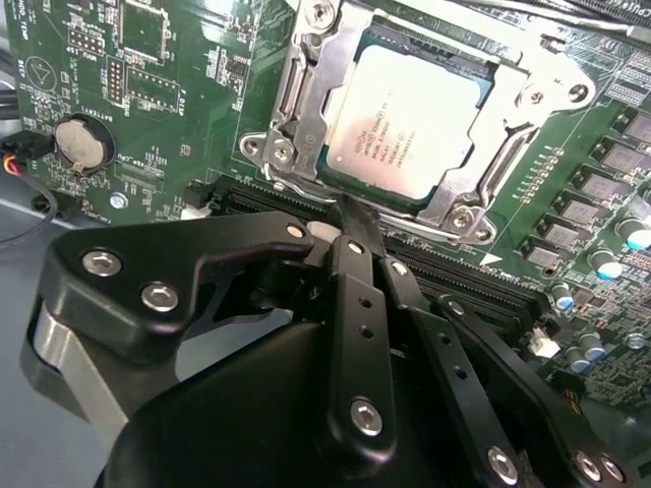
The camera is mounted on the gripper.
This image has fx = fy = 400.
Which of the cpu near (407, 122) or the coin battery near (80, 142) is the shorter distance from the camera?
The cpu near (407, 122) and the coin battery near (80, 142) differ in depth, and the closer of them is the cpu.
whether the surface at (412, 317) is farther from the viewer than the green motherboard near (154, 61)
(Y/N)
N.
As seen in the photo, which lies farther from the camera: the surface at (557, 341) or the surface at (488, 139)?
Ranking the surface at (557, 341) and the surface at (488, 139) by depth, the farther comes out as the surface at (557, 341).
Where along the depth axis is the surface at (38, 66), counting from the camera?
The camera depth at the surface at (38, 66) is 152 mm.
From where this photo was taken, how far away is the surface at (505, 198)?
The camera depth at the surface at (505, 198) is 148 mm.
What is the Euclidean distance between the green motherboard near (154, 61) and the cpu near (407, 122)?
The 3D distance between the green motherboard near (154, 61) and the cpu near (407, 122) comes to 92 mm.
